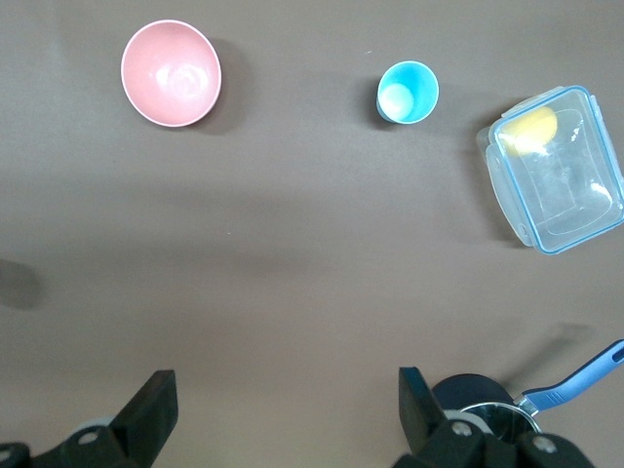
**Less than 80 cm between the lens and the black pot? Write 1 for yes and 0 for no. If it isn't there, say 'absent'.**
1

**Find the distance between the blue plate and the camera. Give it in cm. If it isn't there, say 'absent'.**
absent

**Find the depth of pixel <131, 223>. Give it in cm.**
60 cm.

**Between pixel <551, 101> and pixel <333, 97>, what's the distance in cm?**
29 cm.

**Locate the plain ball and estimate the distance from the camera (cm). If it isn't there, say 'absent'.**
absent

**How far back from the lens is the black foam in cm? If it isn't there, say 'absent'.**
absent

